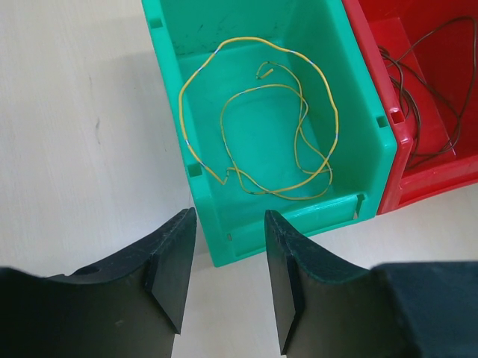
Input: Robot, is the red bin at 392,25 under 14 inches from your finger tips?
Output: yep
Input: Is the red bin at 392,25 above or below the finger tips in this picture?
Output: above
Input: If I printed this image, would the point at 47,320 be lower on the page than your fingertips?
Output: yep
